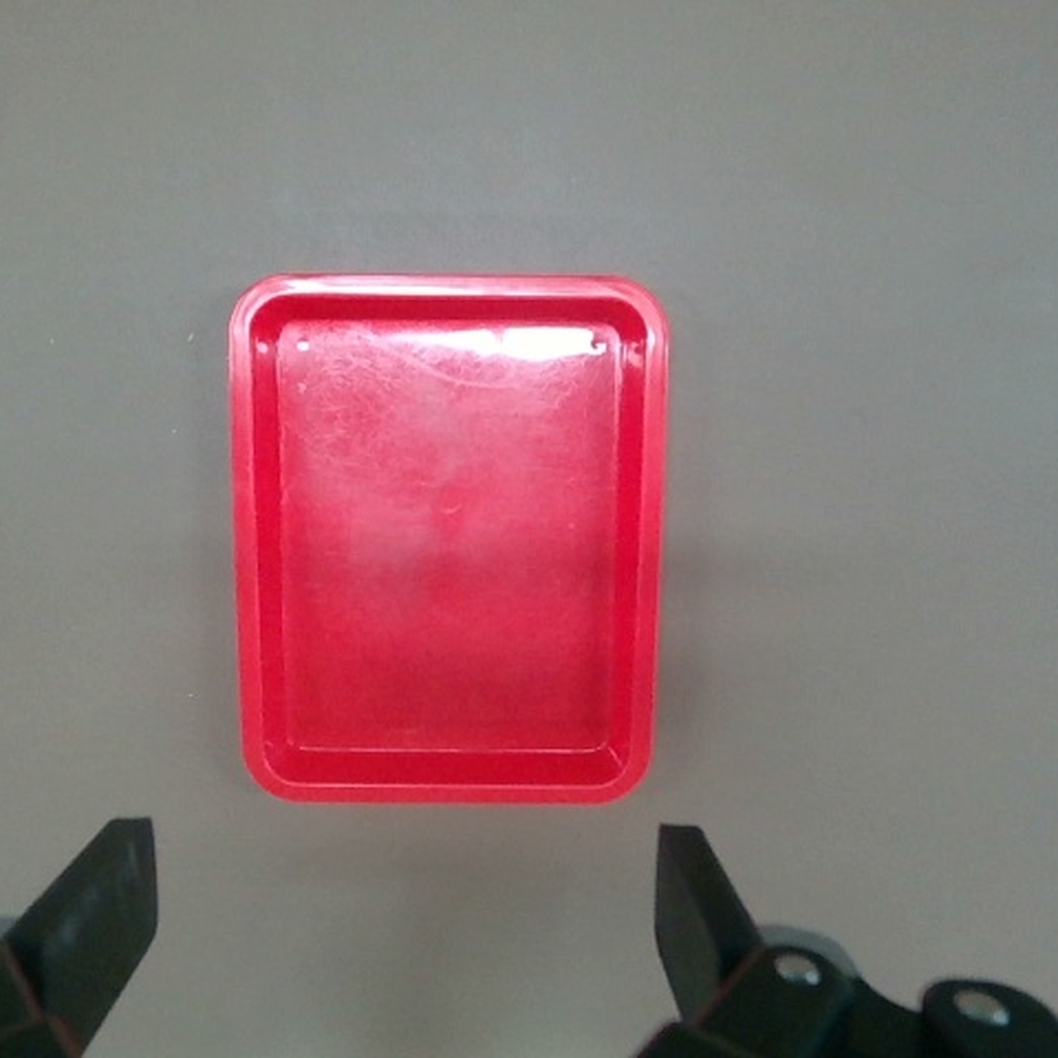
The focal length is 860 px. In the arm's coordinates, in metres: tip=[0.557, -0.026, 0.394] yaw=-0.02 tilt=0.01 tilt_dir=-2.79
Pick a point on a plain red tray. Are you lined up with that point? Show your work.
Plain red tray: pixel (448, 549)
Spot straight below the gripper: (453, 551)
Offset right in the image ≈ -0.004 m
Offset up in the image ≈ 0.001 m
Image right, in the arm's axes = (cos(yaw), sin(yaw)) = (cos(-0.02), sin(-0.02)) = (1.000, -0.020)
Image up, in the arm's axes = (-sin(yaw), cos(yaw)) = (0.020, 1.000)
Move = offset right · image right + offset up · image up = -0.004 · (1.000, -0.020) + 0.001 · (0.020, 1.000) = (-0.004, 0.001) m
New position = tip + move = (0.557, -0.026) + (-0.004, 0.001) = (0.553, -0.025) m
Distance to move = √((-0.004)² + 0.001²) = 0.004 m
Lined up (within 0.02 m)? 0.004 < 0.02, so yes
